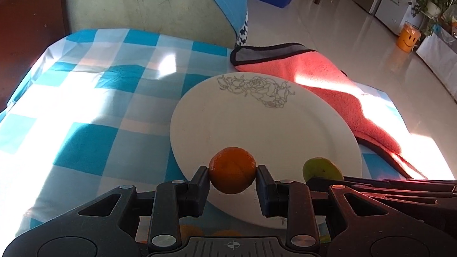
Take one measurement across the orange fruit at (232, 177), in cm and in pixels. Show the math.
True size ≈ 3.0 cm
Edges: (232, 147), (232, 194)
Size in the image = 194 - 147 = 47 px
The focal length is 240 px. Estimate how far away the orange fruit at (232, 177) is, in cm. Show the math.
Distance from the camera = focal length · true size / size in the image = 240 · 3.0 / 47 = 15.3 cm
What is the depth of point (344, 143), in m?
0.252
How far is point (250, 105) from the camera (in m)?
0.280
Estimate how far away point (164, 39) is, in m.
0.355
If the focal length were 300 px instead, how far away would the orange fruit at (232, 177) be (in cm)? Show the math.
Distance from the camera = focal length · true size / size in the image = 300 · 3.0 / 47 = 19.1 cm
